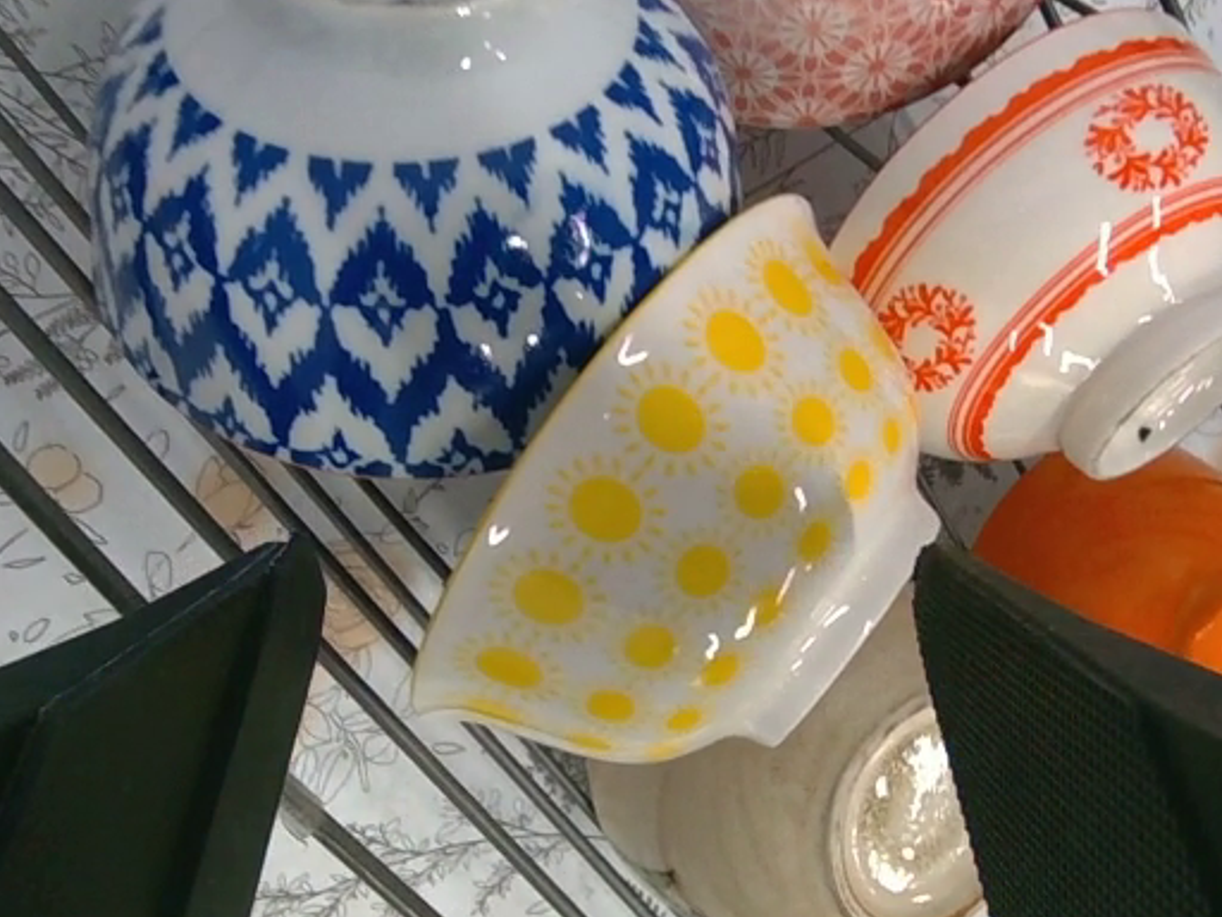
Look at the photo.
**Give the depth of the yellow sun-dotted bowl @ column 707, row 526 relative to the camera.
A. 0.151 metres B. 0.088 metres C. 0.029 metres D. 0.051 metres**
A. 0.151 metres

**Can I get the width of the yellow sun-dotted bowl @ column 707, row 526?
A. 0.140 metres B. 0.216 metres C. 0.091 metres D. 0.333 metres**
C. 0.091 metres

